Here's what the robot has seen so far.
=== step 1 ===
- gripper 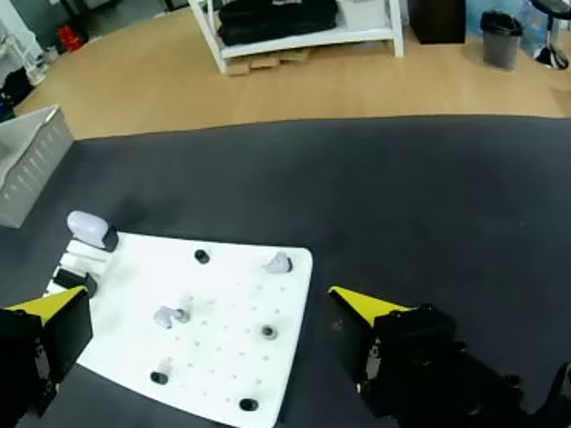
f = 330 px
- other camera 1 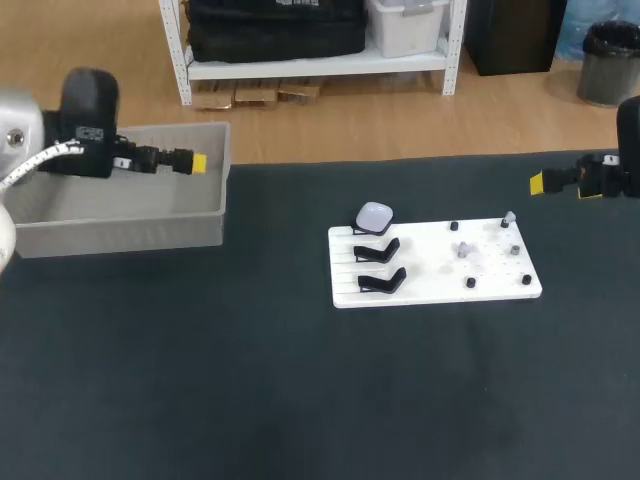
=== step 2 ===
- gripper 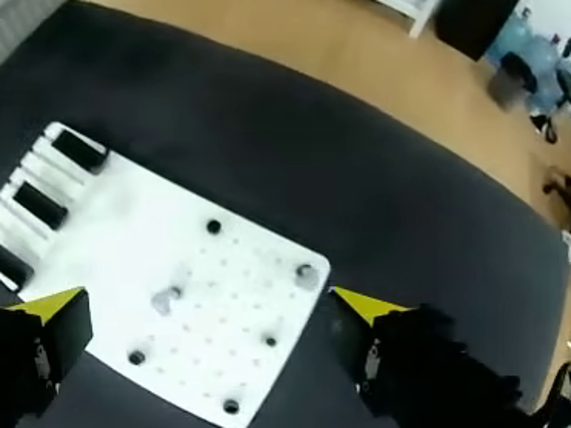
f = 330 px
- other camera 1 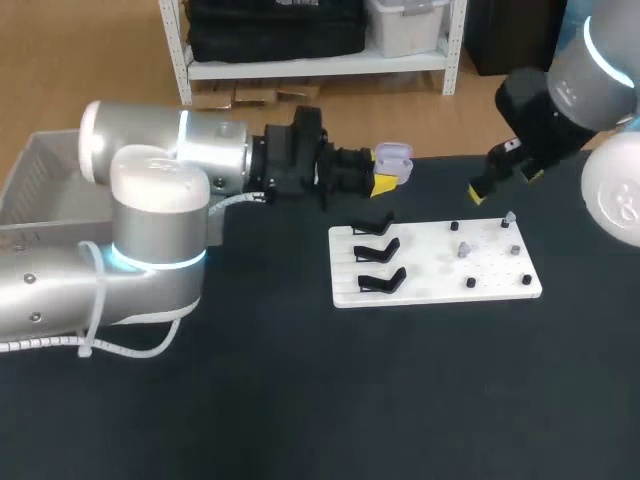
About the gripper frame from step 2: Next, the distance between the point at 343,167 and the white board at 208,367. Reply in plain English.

~0.21 meters

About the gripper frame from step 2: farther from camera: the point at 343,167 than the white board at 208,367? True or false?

True.

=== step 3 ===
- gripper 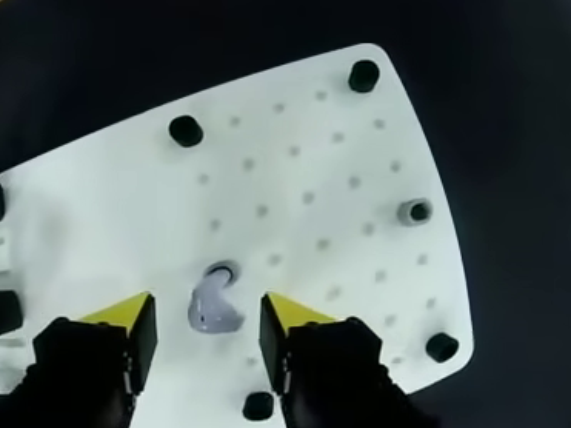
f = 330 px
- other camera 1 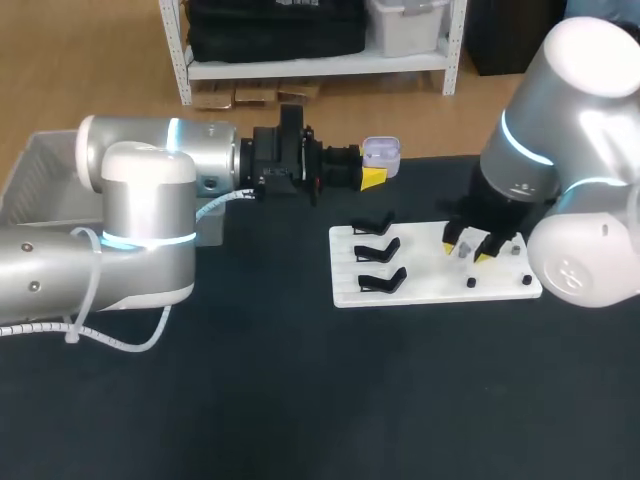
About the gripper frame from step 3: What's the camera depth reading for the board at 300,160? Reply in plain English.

0.13 meters, roughly.

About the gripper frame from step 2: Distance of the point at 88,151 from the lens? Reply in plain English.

0.23 meters, roughly.

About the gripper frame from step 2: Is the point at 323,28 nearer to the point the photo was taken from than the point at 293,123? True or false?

False.

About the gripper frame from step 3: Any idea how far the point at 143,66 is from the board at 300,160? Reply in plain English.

Straight line: 0.10 meters.

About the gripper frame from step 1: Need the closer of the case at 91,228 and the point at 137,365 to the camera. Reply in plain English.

The point at 137,365 is the nearer one.

